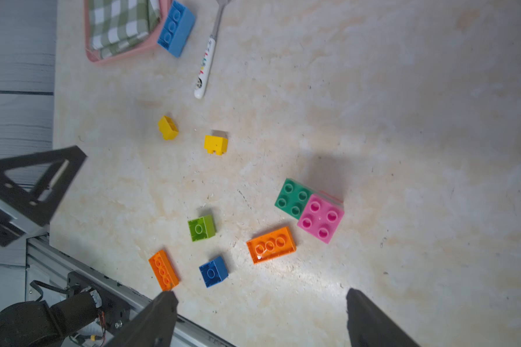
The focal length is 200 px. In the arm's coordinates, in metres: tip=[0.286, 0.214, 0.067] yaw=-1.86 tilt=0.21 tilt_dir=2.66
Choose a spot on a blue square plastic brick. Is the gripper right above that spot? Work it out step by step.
Blue square plastic brick: pixel (181, 19)
Spot straight below the gripper: (269, 131)
Gap right in the picture ~ -0.127 m
Gap up in the picture ~ 0.099 m
Picture right, in the arm's axes = (cos(yaw), sin(yaw)) = (cos(-1.86), sin(-1.86)) = (-0.285, -0.958)
Picture up, in the arm's axes = (-sin(yaw), cos(yaw)) = (0.958, -0.285)
Move = gap right * picture right + gap up * picture up = -0.127 * (-0.285, -0.958) + 0.099 * (0.958, -0.285) = (0.131, 0.093) m
New position = tip + move = (0.286, 0.214) + (0.131, 0.093) = (0.417, 0.307) m
Distance to move = sqrt(0.131**2 + 0.093**2) = 0.161 m
Lined up (within 0.02 m)? 0.161 >= 0.02, so no
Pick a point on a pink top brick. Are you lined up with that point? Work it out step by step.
Pink top brick: pixel (322, 214)
Spot straight below the gripper: (269, 131)
Gap right in the picture ~ 0.056 m
Gap up in the picture ~ -0.043 m
Picture right, in the arm's axes = (cos(yaw), sin(yaw)) = (cos(-1.86), sin(-1.86)) = (-0.285, -0.958)
Picture up, in the arm's axes = (-sin(yaw), cos(yaw)) = (0.958, -0.285)
Move = gap right * picture right + gap up * picture up = 0.056 * (-0.285, -0.958) + (-0.043) * (0.958, -0.285) = (-0.057, -0.041) m
New position = tip + move = (0.286, 0.214) + (-0.057, -0.041) = (0.229, 0.173) m
Distance to move = sqrt((-0.057)**2 + (-0.041)**2) = 0.070 m
Lined up (within 0.02 m)? 0.070 >= 0.02, so no
